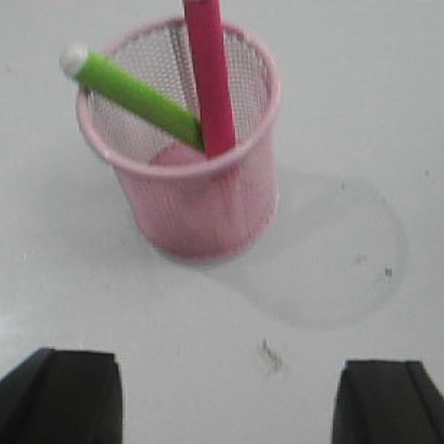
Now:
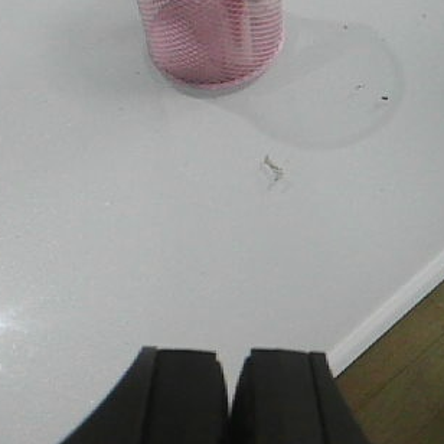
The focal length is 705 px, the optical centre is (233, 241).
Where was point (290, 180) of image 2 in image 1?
[290, 368]
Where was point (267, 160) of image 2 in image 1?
[265, 346]
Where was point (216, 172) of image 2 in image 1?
[213, 360]
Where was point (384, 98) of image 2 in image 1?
[388, 271]
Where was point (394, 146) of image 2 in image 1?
[399, 330]
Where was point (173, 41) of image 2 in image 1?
[163, 223]
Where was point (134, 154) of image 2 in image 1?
[125, 338]
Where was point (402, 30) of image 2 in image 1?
[404, 188]
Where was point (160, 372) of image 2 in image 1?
on the gripper
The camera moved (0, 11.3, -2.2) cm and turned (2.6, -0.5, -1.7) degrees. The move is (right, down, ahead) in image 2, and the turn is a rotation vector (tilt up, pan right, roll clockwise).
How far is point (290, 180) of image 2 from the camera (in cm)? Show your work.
Match in image 1: (290, 368)
Lens distortion: small
Corrected for the turn = (290, 368) rotated by (-2.6, 0.5, 1.7) degrees = (292, 403)
Parallax in y = 403 - 180 = 223 px
Pixels from centre = 403 - 241 = 162 px
Depth = (focal length · move down - pixels from centre · move ahead) / parallax = (705 · 11.3 - 162 · (-2.2)) / 223 = (7966.5 - (-356.4)) / 223 = 8322.9 / 223 = 37.3 cm
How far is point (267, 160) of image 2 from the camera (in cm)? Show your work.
Match in image 1: (265, 346)
Lens distortion: small
Corrected for the turn = (265, 346) rotated by (-2.6, 0.5, 1.7) degrees = (268, 380)
Parallax in y = 380 - 160 = 220 px
Pixels from centre = 380 - 241 = 139 px
Depth = (focal length · move down - pixels from centre · move ahead) / parallax = (705 · 11.3 - 139 · (-2.2)) / 220 = (7966.5 - (-305.8)) / 220 = 8272.3 / 220 = 37.6 cm
